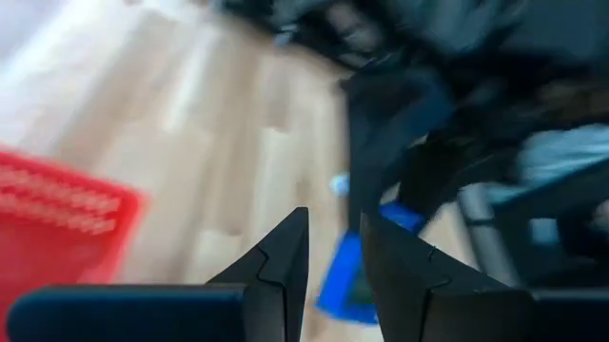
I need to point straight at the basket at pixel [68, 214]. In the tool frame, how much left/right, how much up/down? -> Left: 16 cm / down: 4 cm.
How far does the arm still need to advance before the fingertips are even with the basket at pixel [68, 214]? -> 8 cm.
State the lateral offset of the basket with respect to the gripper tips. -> Left: 16 cm.
